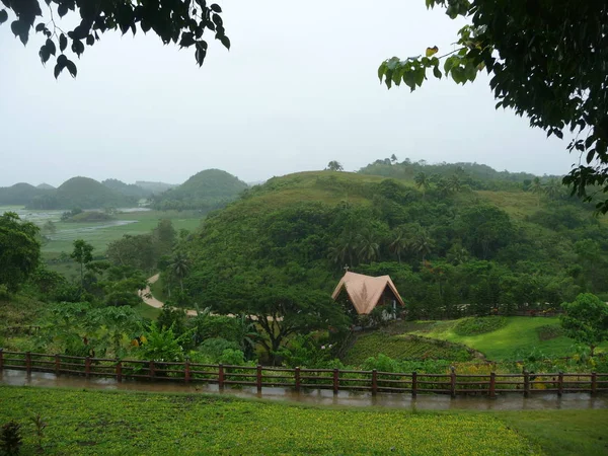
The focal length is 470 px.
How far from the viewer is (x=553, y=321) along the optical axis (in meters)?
26.4

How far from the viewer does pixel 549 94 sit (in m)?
3.09

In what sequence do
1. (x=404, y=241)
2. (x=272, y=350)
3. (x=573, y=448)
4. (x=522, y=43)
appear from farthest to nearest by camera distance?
(x=404, y=241) → (x=272, y=350) → (x=573, y=448) → (x=522, y=43)

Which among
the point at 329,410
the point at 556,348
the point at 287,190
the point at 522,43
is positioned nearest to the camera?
the point at 522,43

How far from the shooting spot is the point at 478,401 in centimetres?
961

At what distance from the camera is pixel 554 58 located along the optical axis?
10.3 ft

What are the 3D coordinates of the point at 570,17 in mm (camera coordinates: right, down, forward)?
(1552, -1227, 2768)

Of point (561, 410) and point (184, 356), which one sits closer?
point (561, 410)

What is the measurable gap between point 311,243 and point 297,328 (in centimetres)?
2362

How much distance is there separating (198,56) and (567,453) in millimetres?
7305

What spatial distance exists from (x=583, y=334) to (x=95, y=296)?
3328cm

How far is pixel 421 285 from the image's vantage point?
129ft

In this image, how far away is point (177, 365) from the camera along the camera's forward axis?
35.1ft

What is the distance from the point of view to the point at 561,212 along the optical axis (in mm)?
59500

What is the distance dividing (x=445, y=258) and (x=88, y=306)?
3904 centimetres

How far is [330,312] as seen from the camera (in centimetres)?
2797

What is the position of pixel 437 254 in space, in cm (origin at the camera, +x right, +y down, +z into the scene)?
(1414, 285, 5031)

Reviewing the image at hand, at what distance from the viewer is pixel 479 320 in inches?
1150

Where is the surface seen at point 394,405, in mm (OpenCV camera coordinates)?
(1774, 3478, 9273)

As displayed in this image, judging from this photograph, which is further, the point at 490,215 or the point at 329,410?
the point at 490,215

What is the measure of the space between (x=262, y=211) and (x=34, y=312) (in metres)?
41.5

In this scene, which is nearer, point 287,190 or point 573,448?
point 573,448

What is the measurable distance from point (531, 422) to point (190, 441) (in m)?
5.71
